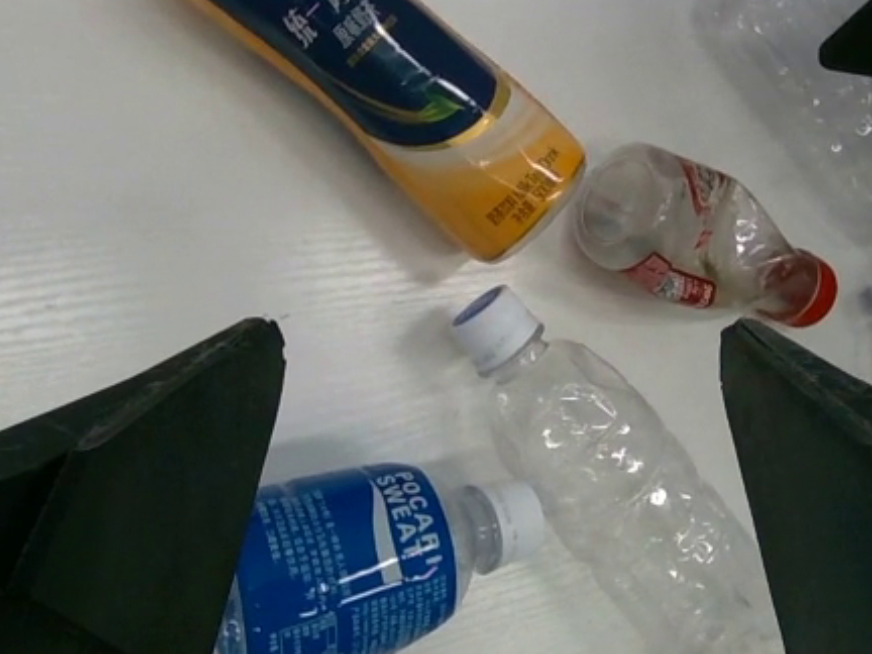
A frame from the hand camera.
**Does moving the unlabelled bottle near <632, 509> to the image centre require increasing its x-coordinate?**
no

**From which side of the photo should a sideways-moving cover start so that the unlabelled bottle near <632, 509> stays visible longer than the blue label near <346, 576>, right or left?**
left

